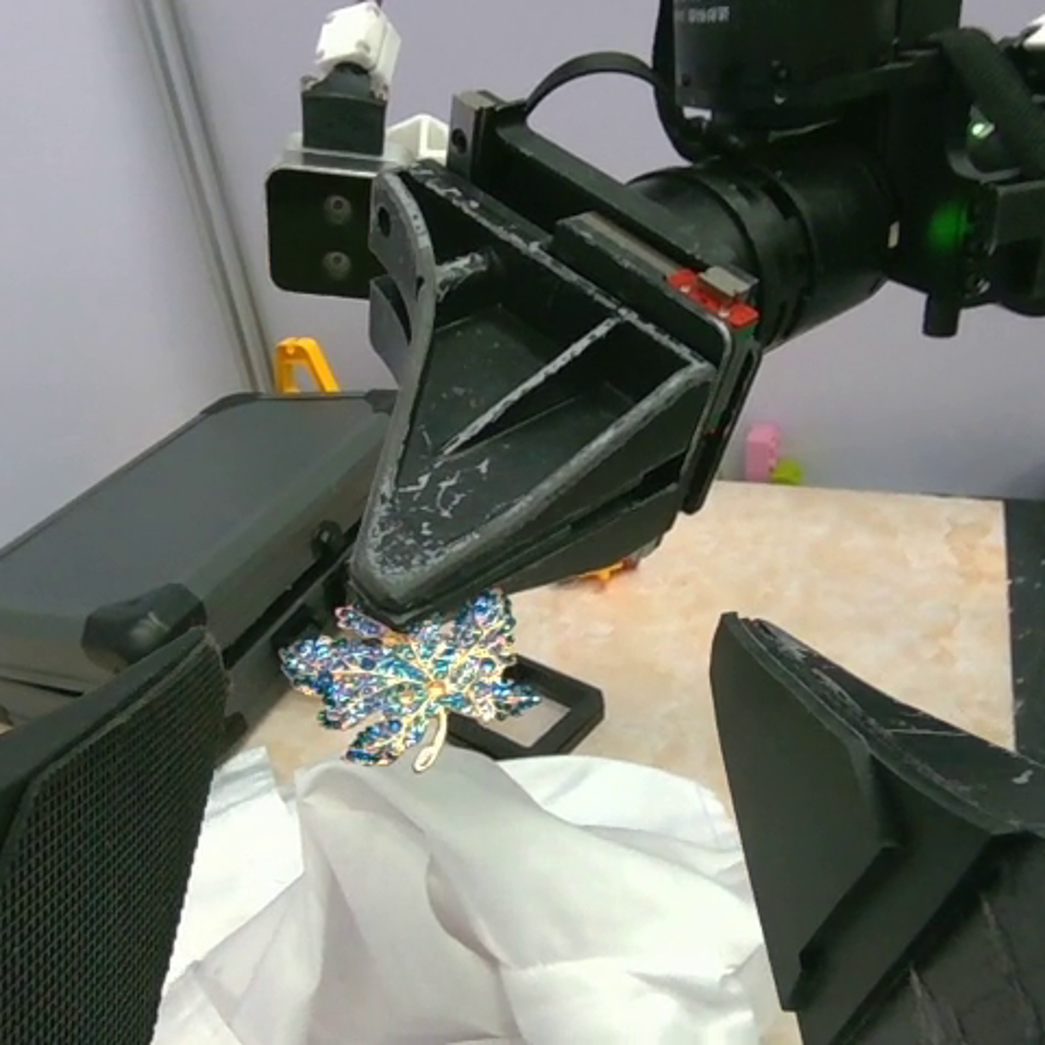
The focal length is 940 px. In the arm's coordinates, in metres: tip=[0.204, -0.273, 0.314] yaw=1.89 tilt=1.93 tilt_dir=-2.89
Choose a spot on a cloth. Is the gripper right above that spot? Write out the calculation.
Cloth: at (480, 902)
Going straight down, the gripper lands at: (494, 716)
Error right in the picture ≈ -0.024 m
Error up in the picture ≈ 0.061 m, after correcting for the viewing angle (in raw pixels, the point is below the landing spot)
Picture right, in the arm's axes = (cos(yaw), sin(yaw)) = (cos(1.89), sin(1.89)) = (-0.314, 0.949)
Picture up, in the arm's axes = (-sin(yaw), cos(yaw)) = (-0.949, -0.314)
Move = error right × picture right + error up × picture up = -0.024 × (-0.314, 0.949) + 0.061 × (-0.949, -0.314) = (-0.050, -0.042) m
New position = tip + move = (0.204, -0.273) + (-0.050, -0.042) = (0.154, -0.315) m
Distance to move = √((-0.050)² + (-0.042)²) = 0.065 m
Lined up (within 0.02 m)? 0.065 ≥ 0.02, so no
